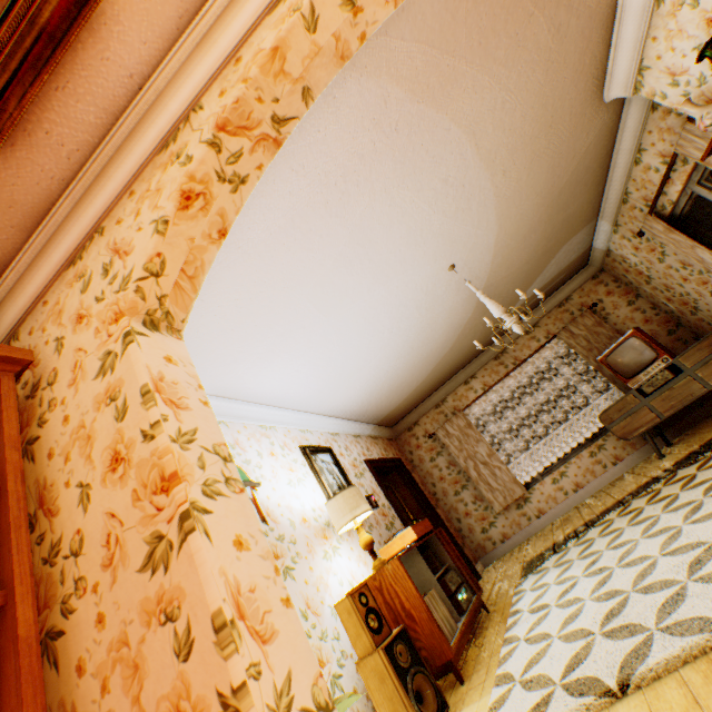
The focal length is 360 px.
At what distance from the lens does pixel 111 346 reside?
1518 millimetres

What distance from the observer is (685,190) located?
4258 millimetres

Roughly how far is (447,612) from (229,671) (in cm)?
314

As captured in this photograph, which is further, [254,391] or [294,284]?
[254,391]

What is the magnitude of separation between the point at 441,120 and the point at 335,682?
432 cm

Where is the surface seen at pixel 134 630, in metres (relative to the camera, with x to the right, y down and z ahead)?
(-0.68, 0.83, 1.08)

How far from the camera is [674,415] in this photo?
602 centimetres

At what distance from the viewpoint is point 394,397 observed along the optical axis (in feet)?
22.3

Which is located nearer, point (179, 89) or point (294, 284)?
point (179, 89)

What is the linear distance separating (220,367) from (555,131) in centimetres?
411

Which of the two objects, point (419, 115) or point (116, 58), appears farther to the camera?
point (419, 115)

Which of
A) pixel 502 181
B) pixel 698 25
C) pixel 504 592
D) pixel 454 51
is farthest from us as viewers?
pixel 504 592

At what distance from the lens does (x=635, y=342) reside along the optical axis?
212 inches

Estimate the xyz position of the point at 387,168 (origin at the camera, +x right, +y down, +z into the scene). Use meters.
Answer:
(0.25, -1.49, 2.82)

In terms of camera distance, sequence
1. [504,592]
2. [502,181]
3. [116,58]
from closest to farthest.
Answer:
[116,58], [502,181], [504,592]

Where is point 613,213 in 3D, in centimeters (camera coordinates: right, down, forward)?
(392, -218, 542)

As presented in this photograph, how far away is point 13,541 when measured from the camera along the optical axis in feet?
3.91

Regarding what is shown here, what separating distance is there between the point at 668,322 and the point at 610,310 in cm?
88

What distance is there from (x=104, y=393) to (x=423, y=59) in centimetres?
271

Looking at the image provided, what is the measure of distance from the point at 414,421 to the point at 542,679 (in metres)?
5.99

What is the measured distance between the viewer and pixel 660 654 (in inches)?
62.0

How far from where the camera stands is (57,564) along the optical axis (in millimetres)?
1330

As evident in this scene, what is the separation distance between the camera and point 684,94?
3041 millimetres
